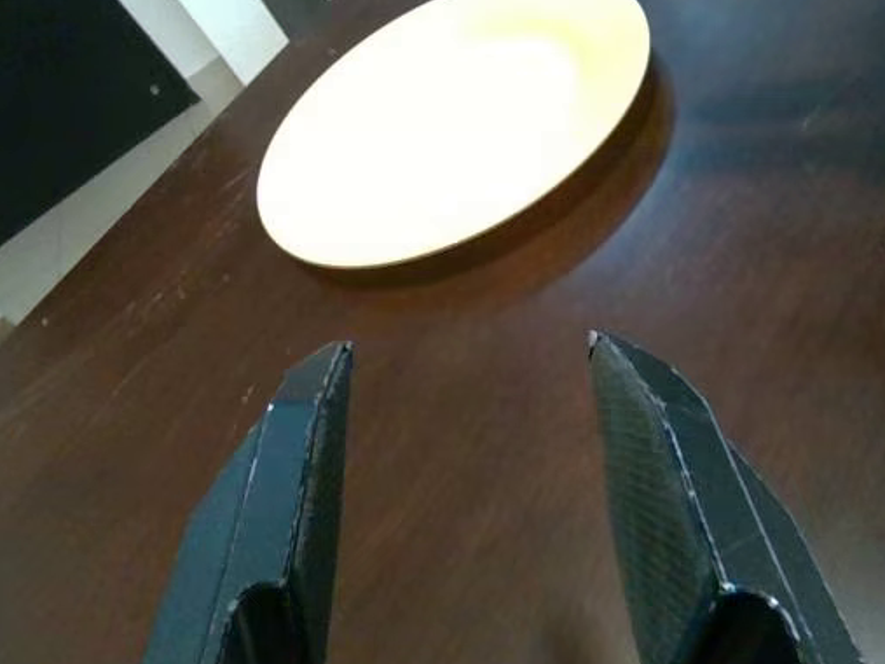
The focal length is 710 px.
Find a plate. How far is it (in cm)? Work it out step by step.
Location: (454, 114)
Opposite edges: (269, 236), (635, 2)
Size in the image = sqrt((635 - 269)^2 + (236 - 2)^2) = 434 px
True size ≈ 20.8 cm
Depth = focal length * true size / size in the image = 710 * 20.8 / 434 = 34.0 cm
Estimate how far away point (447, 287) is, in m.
0.292
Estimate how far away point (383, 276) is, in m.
0.317
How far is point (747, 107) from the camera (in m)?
0.272
